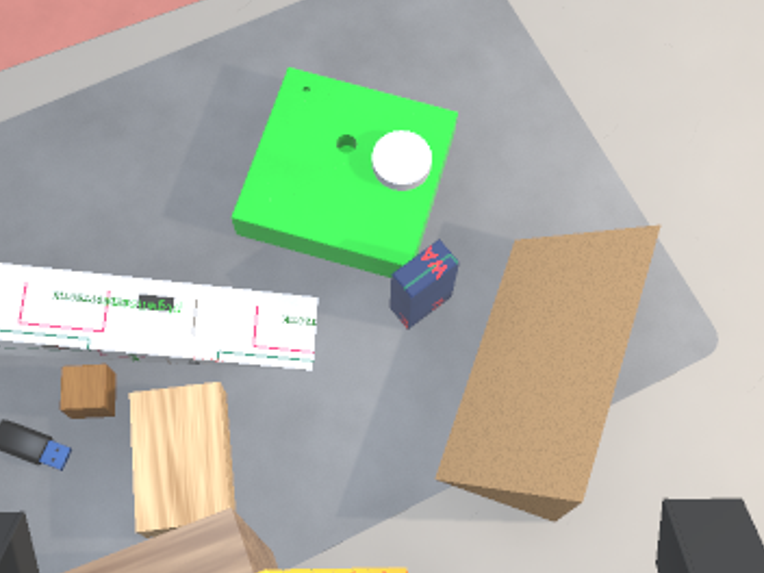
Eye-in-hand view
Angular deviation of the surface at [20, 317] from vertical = 79 deg
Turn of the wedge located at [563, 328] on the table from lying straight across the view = 70 deg
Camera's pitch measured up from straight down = 19 deg
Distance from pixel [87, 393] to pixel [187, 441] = 6 cm
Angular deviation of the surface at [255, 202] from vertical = 90 deg
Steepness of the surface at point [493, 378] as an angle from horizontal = 49 deg
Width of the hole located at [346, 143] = 1 cm
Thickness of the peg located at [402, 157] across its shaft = 3 cm
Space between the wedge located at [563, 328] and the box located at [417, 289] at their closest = 2 cm
